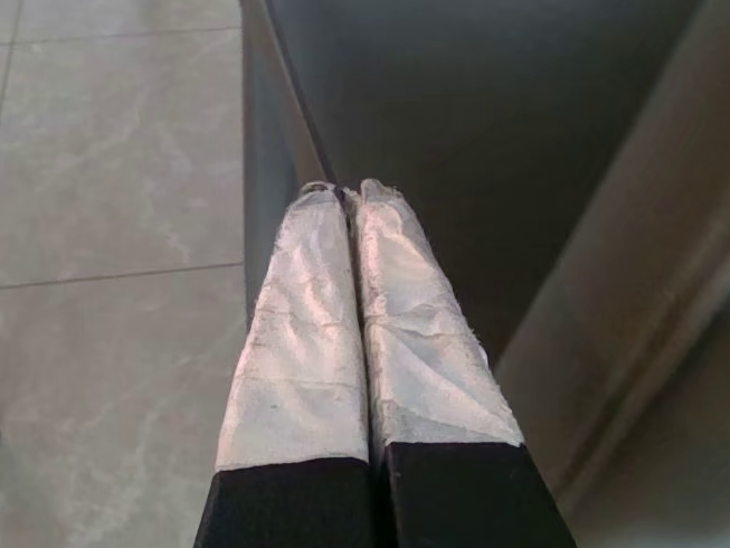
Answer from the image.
Question: Please determine whether the surface at (112, 229) is closer to the camera than the surface at (178, 405). (Y/N)
Answer: N

Question: Compute the norm of the vector from the surface at (178, 405) to the surface at (434, 372). Measure in inches.
Answer: 31.9 inches

Question: Estimate the camera's range to the surface at (442, 489). Measure in inches.
Answer: 3.2 inches

Question: Please tell me the depth of the surface at (434, 372) as seen from the camera. Measure in inches.
Answer: 3.7 inches

Question: camera to the surface at (437, 414) distance pls
Measure in inches.
Answer: 3.5 inches

Question: the depth at the surface at (302, 315) in inches?
Answer: 4.1 inches

Question: Looking at this photo, what's the depth of the surface at (177, 59) in inches?
Answer: 52.2 inches

